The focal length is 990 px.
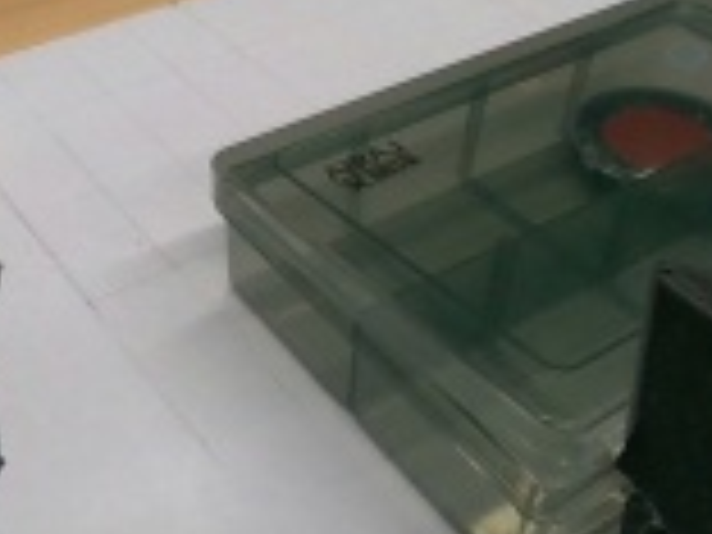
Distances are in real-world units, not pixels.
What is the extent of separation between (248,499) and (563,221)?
114 mm

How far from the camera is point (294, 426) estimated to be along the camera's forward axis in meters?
0.266

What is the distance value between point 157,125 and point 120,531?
17.7 cm

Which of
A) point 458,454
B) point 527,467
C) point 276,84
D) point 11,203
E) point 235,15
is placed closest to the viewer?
point 527,467

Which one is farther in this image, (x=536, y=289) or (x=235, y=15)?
(x=235, y=15)

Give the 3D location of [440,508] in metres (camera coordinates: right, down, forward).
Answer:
(0.020, 0.060, 0.248)

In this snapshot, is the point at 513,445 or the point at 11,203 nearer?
the point at 513,445

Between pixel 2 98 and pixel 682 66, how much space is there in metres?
0.254

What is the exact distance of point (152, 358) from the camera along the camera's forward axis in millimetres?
280

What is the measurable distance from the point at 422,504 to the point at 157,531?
66 millimetres

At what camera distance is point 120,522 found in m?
0.239

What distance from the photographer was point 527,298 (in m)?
0.293

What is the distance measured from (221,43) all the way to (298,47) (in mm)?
33

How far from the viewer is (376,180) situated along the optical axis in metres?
0.321

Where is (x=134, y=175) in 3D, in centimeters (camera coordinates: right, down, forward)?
(-7.9, -3.2, 34.3)

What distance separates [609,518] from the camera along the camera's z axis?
0.783 ft

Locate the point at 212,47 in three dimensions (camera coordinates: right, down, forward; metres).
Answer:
(-0.061, -0.091, 0.411)

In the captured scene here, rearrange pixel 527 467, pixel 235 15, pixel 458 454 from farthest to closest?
1. pixel 235 15
2. pixel 458 454
3. pixel 527 467

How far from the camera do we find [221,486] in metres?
0.250

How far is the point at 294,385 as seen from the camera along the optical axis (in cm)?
27.7

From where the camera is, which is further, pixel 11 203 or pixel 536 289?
pixel 11 203

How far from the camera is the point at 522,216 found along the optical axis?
0.340m

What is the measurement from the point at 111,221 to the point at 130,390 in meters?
0.075
